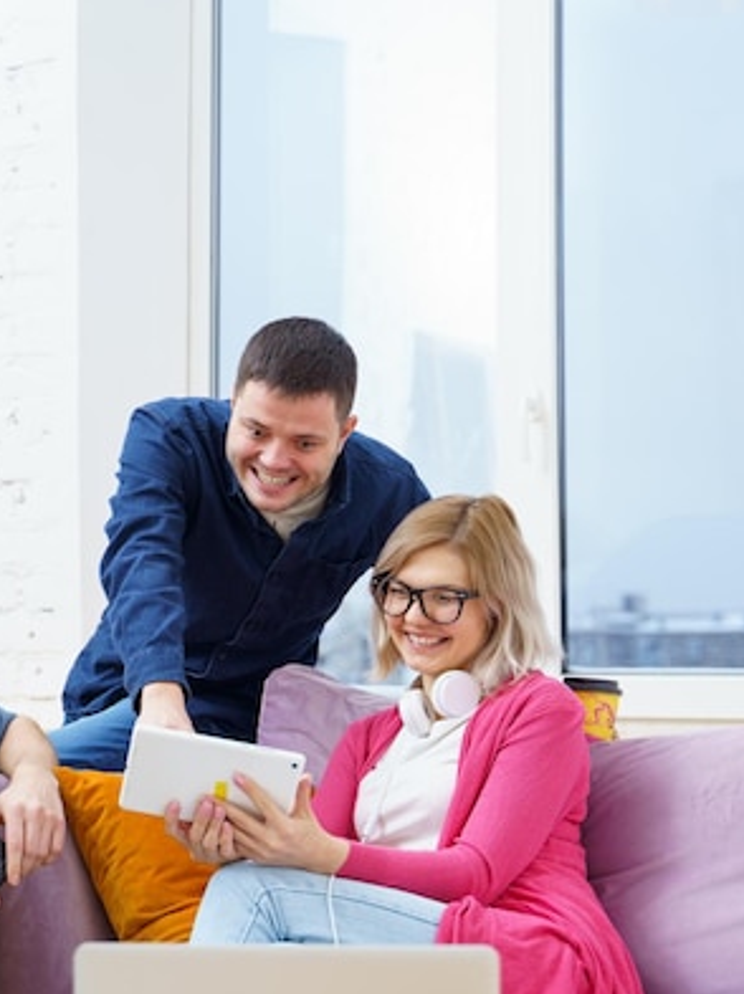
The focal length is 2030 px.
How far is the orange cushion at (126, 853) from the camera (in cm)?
274.8
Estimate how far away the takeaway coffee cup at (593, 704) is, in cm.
313.9
